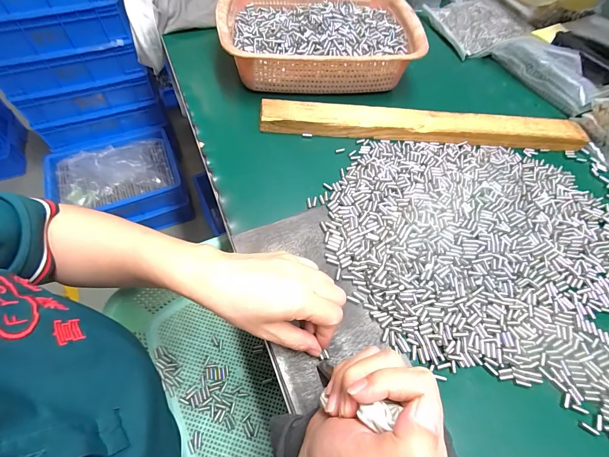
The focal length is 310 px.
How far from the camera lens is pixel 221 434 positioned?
0.359 metres

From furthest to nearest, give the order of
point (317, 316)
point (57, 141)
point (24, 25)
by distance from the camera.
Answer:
point (57, 141)
point (24, 25)
point (317, 316)

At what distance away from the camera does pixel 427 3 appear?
1.943 ft

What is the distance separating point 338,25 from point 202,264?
396 millimetres

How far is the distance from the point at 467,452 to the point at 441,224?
0.209 meters

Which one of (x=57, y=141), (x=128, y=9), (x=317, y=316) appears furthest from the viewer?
(x=57, y=141)

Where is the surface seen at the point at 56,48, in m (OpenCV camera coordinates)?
(-0.644, -0.468, 0.804)

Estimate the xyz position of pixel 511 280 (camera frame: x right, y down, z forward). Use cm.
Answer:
(20.9, 5.2, 31.3)

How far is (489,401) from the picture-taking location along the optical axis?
264mm

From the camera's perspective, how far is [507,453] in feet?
0.799

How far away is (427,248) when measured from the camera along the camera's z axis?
317 millimetres

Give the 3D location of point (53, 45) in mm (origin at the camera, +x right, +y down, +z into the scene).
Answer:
(-646, -472, 798)

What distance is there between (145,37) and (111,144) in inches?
26.40

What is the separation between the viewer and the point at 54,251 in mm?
269

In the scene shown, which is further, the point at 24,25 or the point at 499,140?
the point at 24,25

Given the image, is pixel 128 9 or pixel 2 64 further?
pixel 2 64

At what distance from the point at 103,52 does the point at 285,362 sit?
0.996m

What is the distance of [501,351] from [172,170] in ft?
3.380

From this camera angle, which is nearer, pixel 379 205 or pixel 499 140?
pixel 379 205

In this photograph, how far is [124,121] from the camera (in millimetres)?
1047

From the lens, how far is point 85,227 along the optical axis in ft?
0.917

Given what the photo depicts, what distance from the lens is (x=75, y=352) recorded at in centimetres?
20.1

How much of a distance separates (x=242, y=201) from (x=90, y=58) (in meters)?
0.765
